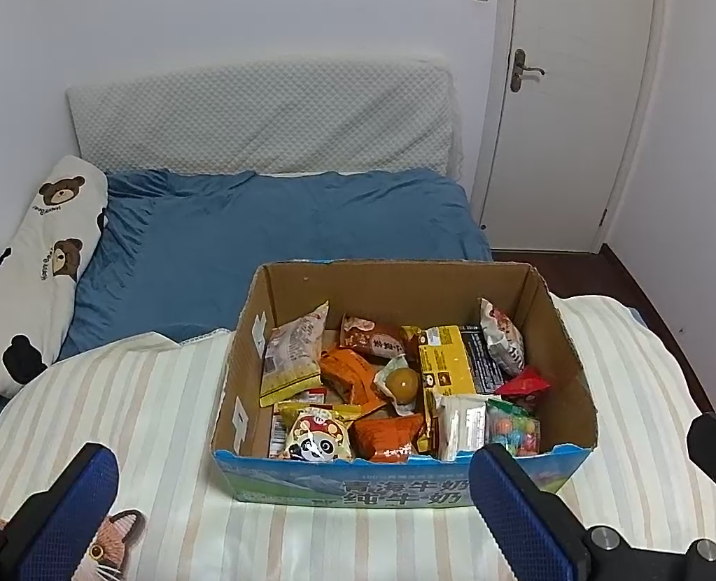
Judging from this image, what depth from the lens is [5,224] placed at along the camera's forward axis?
3.209 ft

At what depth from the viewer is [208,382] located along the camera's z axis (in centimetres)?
45.7

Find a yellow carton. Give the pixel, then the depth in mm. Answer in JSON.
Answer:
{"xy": [443, 367], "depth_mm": 463}

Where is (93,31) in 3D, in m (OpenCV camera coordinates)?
(-0.939, -1.015, 1.177)

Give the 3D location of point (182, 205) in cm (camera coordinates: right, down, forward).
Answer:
(-60.3, -30.6, 139.4)

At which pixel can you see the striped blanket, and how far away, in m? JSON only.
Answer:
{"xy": [163, 405], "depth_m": 0.425}

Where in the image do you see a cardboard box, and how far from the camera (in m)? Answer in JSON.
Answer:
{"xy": [245, 384], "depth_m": 0.422}

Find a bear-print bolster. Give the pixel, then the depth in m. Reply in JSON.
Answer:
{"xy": [23, 287], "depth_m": 0.890}

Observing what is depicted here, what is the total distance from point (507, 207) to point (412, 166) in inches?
23.34

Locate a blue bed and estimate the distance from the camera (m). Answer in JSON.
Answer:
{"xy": [289, 224], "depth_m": 1.342}

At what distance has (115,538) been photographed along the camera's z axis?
0.305 metres

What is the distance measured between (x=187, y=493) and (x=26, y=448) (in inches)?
8.71

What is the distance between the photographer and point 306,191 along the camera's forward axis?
1.500 m

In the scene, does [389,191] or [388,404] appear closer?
[388,404]

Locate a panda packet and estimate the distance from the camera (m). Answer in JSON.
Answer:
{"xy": [320, 440], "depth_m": 0.385}

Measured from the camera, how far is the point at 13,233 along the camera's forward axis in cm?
102.0

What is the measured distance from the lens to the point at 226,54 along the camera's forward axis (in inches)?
54.33

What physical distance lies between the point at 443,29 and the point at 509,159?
0.665m

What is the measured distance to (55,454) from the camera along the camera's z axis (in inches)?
14.44

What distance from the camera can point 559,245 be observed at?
7.173 feet

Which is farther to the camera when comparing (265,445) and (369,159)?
(369,159)

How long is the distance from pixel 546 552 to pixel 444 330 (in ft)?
1.417

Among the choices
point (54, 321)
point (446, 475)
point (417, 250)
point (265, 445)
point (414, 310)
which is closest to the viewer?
point (446, 475)
